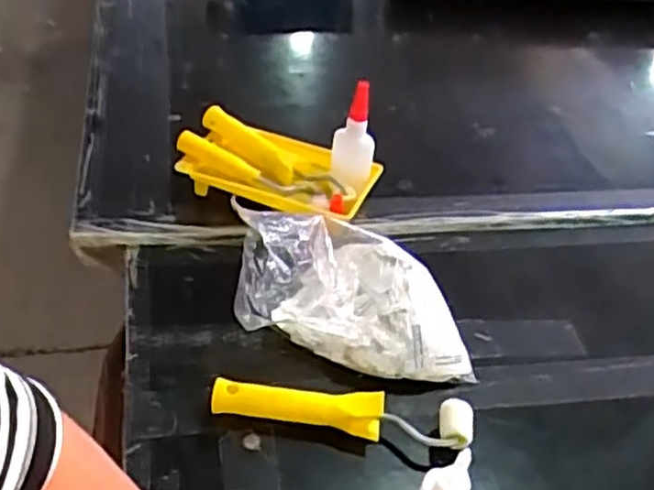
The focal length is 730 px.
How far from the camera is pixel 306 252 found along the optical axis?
554 millimetres

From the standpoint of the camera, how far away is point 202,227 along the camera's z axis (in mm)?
742

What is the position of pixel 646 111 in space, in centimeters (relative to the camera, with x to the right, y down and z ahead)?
(46.7, -19.6, 106.3)

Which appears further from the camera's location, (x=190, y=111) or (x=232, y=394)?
(x=190, y=111)

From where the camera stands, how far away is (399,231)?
77.6 centimetres

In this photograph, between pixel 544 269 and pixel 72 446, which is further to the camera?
pixel 544 269

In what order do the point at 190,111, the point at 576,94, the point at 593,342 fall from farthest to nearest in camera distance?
the point at 576,94
the point at 190,111
the point at 593,342

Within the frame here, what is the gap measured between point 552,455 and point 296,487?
0.211 m

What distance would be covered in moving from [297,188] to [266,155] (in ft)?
0.172

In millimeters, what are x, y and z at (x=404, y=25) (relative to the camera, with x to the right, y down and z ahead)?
(141, -397, 1310)

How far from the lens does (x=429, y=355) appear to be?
602 mm

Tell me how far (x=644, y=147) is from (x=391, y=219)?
40.0 cm

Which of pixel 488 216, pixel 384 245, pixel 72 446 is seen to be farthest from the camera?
pixel 488 216

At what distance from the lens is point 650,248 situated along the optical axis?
2.603ft

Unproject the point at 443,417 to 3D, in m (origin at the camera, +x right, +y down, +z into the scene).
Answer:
(0.091, 0.134, 0.567)

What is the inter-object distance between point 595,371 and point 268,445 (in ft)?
1.006

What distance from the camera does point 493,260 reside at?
30.33 inches

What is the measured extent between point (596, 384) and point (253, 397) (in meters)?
0.307

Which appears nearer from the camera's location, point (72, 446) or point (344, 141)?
point (72, 446)

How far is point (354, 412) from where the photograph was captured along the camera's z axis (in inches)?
22.06

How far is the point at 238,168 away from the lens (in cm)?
76.7

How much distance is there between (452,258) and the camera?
760 mm

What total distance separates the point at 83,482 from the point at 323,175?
0.504 m
